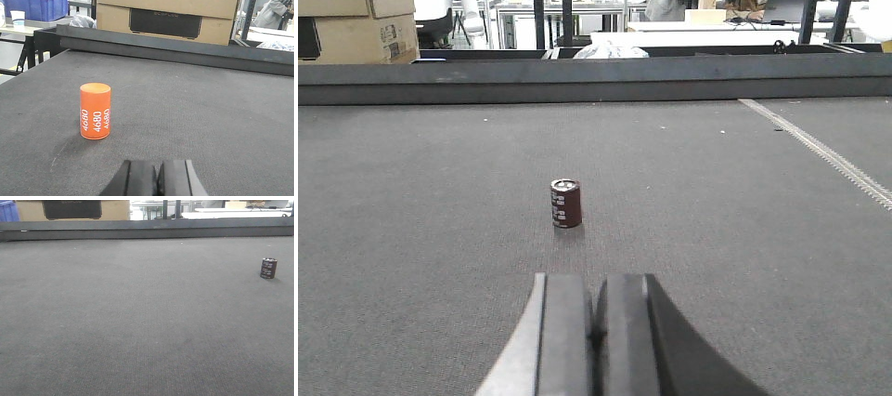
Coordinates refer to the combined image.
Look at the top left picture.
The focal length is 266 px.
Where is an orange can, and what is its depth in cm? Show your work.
Position in the image: (95, 111)
Edges: (95, 82), (95, 139)
Span in the image = 139 - 82 = 57 px
Physical span ≈ 8.9 cm
Distance = focal length · physical span / span in the image = 266 · 8.9 / 57 = 41.5 cm
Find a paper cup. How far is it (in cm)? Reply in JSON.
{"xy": [17, 18], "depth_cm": 145.5}
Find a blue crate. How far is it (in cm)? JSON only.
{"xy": [30, 1], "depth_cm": 150.4}
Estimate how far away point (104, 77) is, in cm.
71.1
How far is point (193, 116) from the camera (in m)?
0.537
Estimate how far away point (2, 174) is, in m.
0.329
